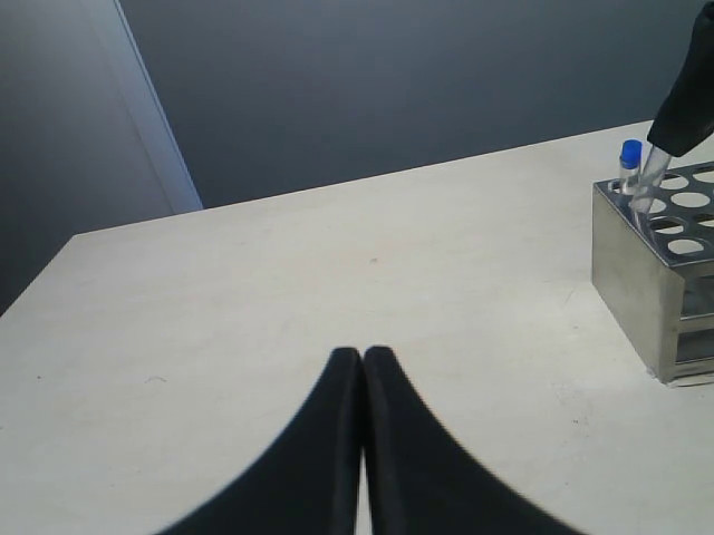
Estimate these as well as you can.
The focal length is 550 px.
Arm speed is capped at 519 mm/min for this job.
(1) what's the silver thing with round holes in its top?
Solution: a metal tube rack
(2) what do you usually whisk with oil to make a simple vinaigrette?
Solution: vinegar
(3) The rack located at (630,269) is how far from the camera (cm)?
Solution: about 36.2 cm
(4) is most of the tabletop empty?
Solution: Yes, most of the tabletop is clear.
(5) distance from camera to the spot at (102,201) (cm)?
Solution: about 105.0 cm
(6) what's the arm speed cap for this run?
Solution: 519 mm/min
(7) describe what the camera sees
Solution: A mostly bare white table against a grey wall, with a metal rack at the right holding a blue-topped tube, a black object reaching in beside a translucent piece, and dark gripper jaws at the bottom.
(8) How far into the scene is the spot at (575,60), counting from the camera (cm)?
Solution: about 98.2 cm
